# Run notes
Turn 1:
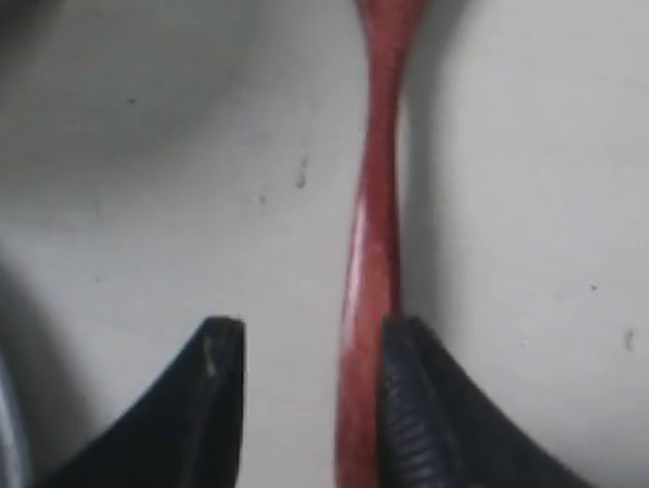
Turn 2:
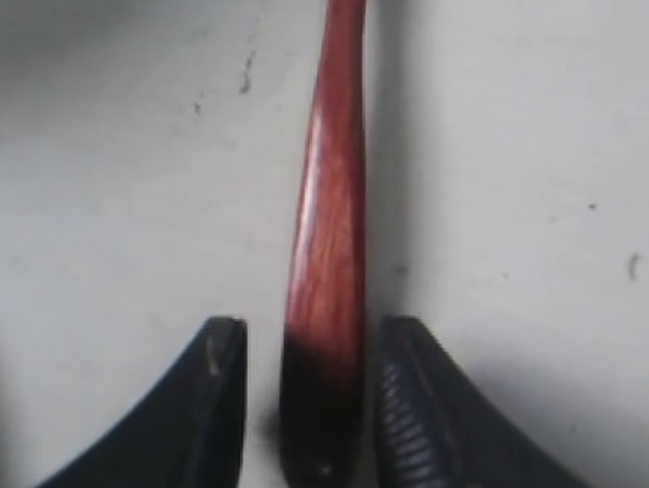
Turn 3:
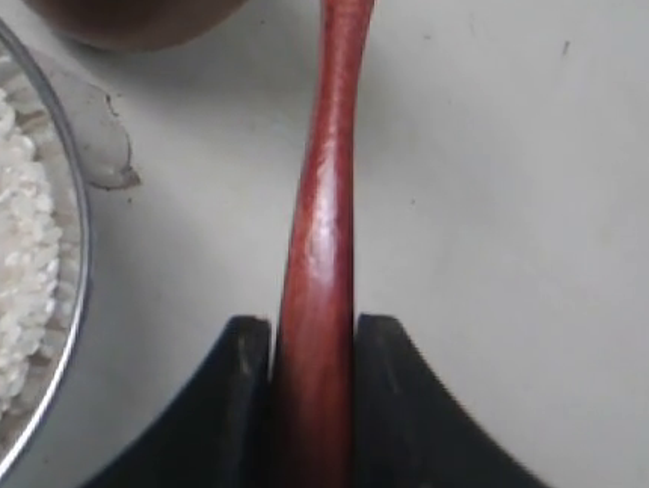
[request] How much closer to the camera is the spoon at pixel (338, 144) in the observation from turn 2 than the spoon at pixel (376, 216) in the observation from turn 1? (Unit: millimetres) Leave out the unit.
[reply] 39
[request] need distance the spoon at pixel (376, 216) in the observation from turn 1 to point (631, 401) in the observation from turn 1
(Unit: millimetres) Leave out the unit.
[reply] 67
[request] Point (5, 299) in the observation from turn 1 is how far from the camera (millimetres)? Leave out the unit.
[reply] 182
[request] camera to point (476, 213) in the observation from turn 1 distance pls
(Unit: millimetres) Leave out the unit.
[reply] 178
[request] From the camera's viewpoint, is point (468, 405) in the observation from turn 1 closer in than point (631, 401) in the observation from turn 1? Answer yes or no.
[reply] yes
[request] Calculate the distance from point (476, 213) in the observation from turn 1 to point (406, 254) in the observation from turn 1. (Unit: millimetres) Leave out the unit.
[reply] 19
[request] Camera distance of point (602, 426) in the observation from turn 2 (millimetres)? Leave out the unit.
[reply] 136
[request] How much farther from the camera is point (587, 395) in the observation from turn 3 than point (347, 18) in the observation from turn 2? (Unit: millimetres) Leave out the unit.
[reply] 210
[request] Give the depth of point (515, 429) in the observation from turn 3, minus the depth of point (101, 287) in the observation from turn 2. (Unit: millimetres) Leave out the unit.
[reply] 177
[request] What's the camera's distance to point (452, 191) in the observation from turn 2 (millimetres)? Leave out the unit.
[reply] 143
